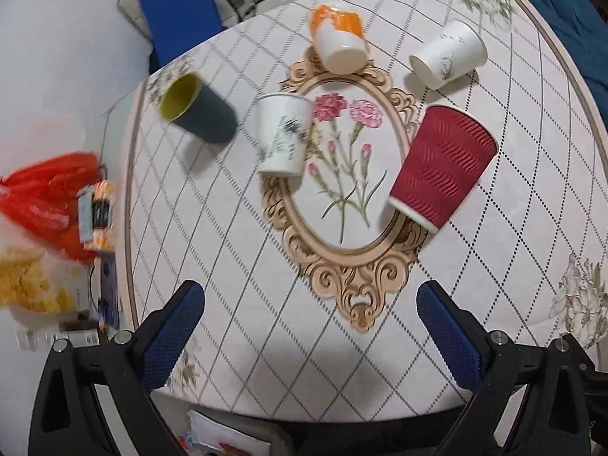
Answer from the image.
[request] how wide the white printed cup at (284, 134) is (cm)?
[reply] 5.7 centimetres.
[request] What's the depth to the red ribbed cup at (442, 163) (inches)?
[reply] 8.2 inches.
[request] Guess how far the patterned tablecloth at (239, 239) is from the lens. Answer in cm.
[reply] 33.5 centimetres.
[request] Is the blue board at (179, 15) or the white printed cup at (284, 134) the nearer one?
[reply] The white printed cup.
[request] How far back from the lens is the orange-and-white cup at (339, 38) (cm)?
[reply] 26.8 centimetres.
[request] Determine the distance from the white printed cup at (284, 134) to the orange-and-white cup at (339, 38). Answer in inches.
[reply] 5.5 inches.
